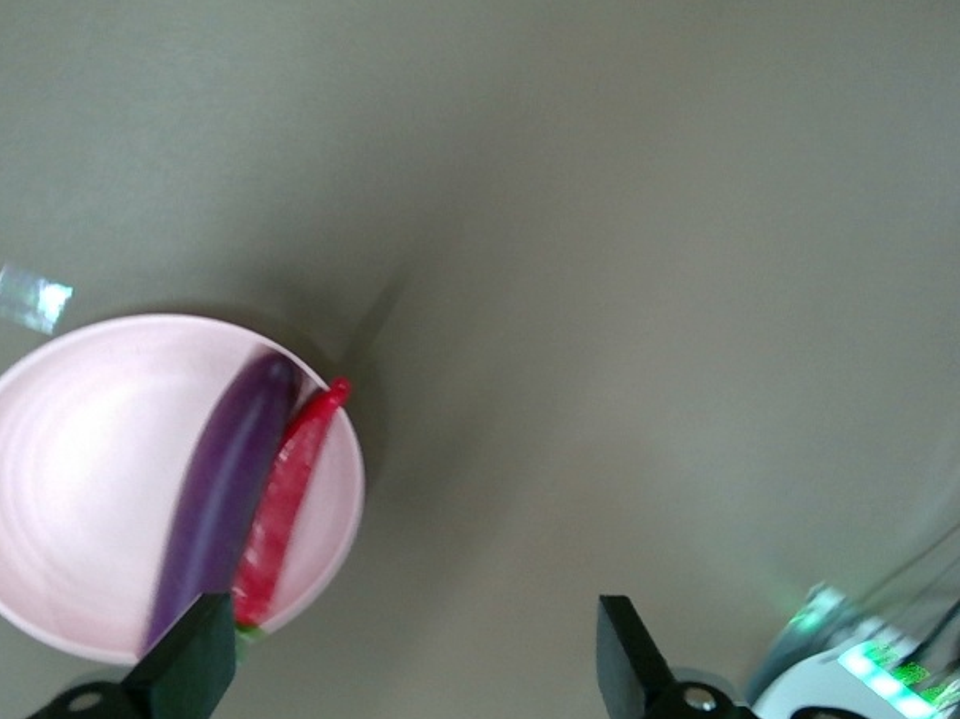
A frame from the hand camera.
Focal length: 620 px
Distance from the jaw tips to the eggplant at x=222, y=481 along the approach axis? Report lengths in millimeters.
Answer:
149 millimeters
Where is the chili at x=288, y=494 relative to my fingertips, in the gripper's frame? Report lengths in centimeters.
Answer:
left: 8.5 centimeters, down: 2.1 centimeters, forward: 18.1 centimeters
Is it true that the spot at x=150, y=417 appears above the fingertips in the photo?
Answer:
yes
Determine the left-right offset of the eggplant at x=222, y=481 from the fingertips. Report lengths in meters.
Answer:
left: 0.110 meters
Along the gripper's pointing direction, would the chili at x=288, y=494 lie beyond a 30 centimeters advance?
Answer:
no
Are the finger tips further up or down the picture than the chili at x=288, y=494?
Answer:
down
